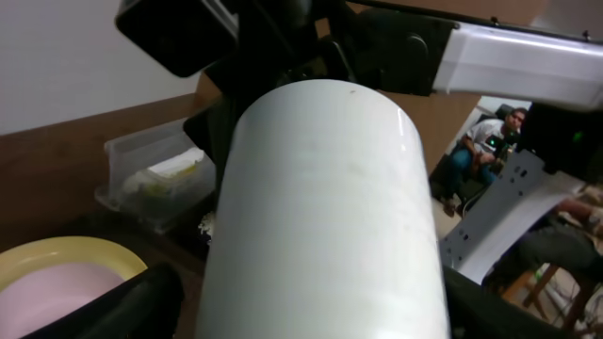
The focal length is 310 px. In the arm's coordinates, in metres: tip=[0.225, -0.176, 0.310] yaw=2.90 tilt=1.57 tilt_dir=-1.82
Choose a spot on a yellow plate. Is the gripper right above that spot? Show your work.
Yellow plate: at (49, 252)
Spot straight below the gripper: (301, 278)
Offset right in the picture ~ -0.221 m
Offset up in the picture ~ 0.225 m
Picture right, in the arm's axes = (cos(yaw), sin(yaw)) = (cos(2.90), sin(2.90)) = (-0.971, 0.239)
Picture up, in the arm's axes = (-sin(yaw), cos(yaw)) = (-0.239, -0.971)
Move = offset right * picture right + offset up * picture up = -0.221 * (-0.971, 0.239) + 0.225 * (-0.239, -0.971) = (0.161, -0.271) m
Target = tip + move = (0.225, -0.176) + (0.161, -0.271) = (0.386, -0.447) m
Distance to move = sqrt(0.161**2 + (-0.271)**2) = 0.315 m
Lined up (within 0.02 m)? 0.315 >= 0.02, so no
